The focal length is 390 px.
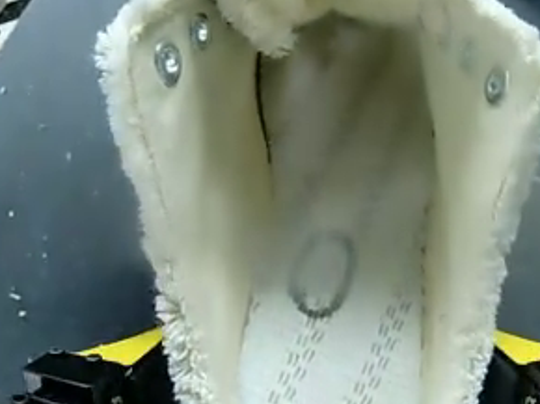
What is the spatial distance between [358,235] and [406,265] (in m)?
0.02

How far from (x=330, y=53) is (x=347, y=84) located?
0.078 ft

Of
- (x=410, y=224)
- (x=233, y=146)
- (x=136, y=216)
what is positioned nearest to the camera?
(x=233, y=146)

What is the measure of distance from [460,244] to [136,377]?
85mm

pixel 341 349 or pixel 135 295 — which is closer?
pixel 341 349

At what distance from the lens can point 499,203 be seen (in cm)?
7.2

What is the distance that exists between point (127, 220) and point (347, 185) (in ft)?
0.31

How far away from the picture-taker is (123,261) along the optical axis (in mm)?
156

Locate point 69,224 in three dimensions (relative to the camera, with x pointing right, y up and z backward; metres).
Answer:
(-0.094, -0.010, -0.166)

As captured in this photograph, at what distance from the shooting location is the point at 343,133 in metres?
0.17

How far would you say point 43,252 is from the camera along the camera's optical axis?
16.1cm

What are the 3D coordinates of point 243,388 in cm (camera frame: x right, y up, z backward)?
(-1.0, -6.1, -11.9)

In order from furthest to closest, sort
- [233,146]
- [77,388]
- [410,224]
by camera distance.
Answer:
[410,224] > [233,146] > [77,388]

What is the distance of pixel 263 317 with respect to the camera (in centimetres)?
13.3

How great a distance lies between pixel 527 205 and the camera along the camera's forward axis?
155 mm

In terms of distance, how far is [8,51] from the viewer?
0.24 meters

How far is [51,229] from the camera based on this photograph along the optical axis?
0.17m

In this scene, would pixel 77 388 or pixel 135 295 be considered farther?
pixel 135 295

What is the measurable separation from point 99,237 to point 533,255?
19.1 centimetres

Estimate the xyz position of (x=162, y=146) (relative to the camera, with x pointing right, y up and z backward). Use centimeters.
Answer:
(-2.4, 1.2, -8.4)

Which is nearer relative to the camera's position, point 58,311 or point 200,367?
point 200,367

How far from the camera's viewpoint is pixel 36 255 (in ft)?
0.53

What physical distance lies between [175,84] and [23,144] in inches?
6.23
